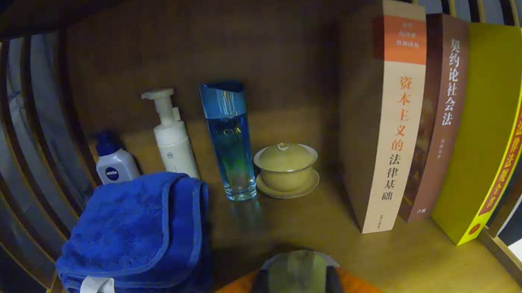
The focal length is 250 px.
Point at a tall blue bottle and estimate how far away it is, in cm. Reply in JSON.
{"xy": [227, 141], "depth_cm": 28.5}
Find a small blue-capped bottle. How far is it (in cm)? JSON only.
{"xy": [114, 163], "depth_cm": 28.1}
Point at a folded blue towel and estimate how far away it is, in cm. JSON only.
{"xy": [136, 238], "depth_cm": 18.0}
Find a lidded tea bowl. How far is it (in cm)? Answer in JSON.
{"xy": [286, 169], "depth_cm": 29.4}
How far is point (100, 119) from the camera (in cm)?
27.4
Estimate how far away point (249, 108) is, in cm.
32.2
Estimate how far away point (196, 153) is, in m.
0.342
